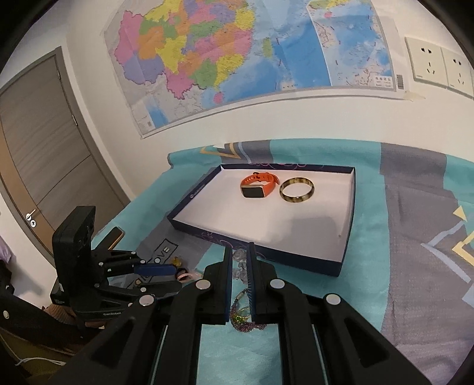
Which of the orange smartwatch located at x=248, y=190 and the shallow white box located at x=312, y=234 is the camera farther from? orange smartwatch
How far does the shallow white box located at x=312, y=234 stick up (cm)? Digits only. 3.1
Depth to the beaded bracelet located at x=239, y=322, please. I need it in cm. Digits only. 16.8
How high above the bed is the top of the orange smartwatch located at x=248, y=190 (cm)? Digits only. 2.6
